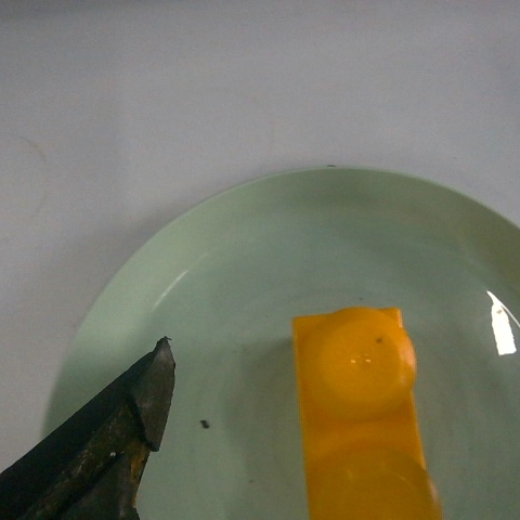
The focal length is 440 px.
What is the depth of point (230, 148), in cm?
18.7
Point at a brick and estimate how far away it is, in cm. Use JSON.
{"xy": [361, 424], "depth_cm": 10.0}
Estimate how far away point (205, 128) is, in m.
0.19
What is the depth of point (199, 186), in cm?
18.0
